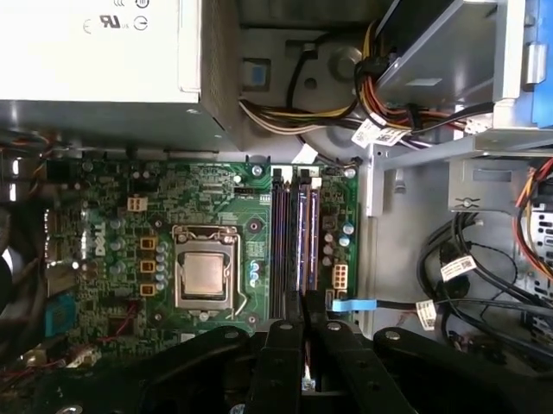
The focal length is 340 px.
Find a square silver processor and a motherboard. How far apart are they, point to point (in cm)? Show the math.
Square silver processor: at (204, 267), depth: about 26.5 cm
Motherboard: at (175, 250), depth: about 26.5 cm
Difference in the image plane: about 2.6 cm
Depth difference = 26.5 - 26.5 = 0.0 cm
Total distance = sqrt(difference in the image plane^2 + depth difference^2) = sqrt(2.6^2 + 0.0^2) = 2.6 cm
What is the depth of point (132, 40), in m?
0.121
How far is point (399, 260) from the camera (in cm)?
28.8
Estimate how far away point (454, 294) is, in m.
0.259
